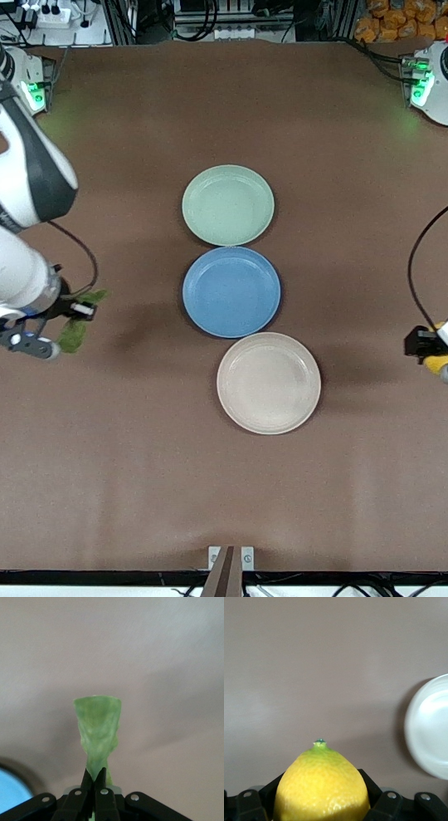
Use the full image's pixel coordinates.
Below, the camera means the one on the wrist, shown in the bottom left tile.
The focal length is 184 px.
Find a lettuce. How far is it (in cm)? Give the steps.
Pixel: (96, 733)
Edge pixels: (97, 696), (97, 775)
Apparent size = 775 - 696 = 79 px
Actual size: about 6.4 cm
Distance from the camera = focal length * actual size / apparent size = 184 * 6.4 / 79 = 14.9 cm
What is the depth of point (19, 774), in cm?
32.9
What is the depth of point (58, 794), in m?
0.335
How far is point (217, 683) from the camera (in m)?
0.279
